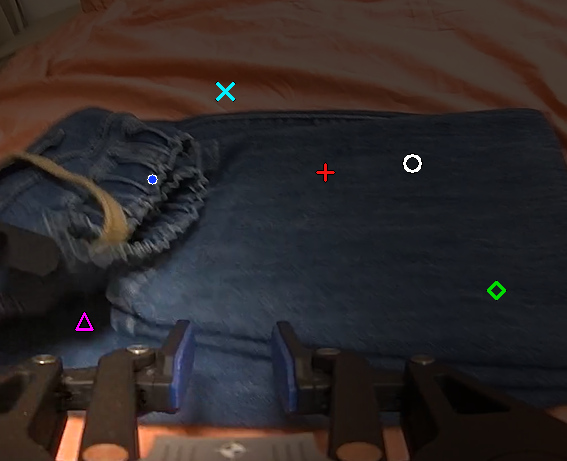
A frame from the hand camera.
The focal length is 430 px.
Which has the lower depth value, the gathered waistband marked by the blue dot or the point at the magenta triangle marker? point at the magenta triangle marker
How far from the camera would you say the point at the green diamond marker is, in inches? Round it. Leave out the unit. 8
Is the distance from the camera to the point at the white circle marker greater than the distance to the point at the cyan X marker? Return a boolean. False
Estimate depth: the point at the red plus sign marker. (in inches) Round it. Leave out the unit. 12
